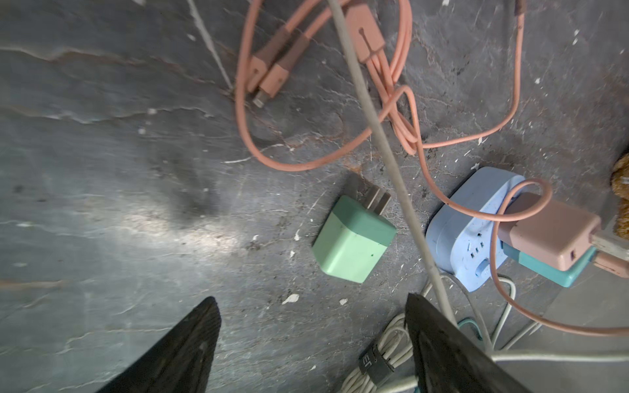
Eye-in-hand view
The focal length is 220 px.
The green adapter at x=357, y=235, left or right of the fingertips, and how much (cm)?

2.7 cm to the right to line up with the green adapter at x=357, y=235.

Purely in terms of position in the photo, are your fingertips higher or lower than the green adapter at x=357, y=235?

The fingertips are lower in the photo.

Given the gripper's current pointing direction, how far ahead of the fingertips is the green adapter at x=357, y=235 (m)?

I'd say 0.047 m.

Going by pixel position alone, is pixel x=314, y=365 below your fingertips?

Yes.

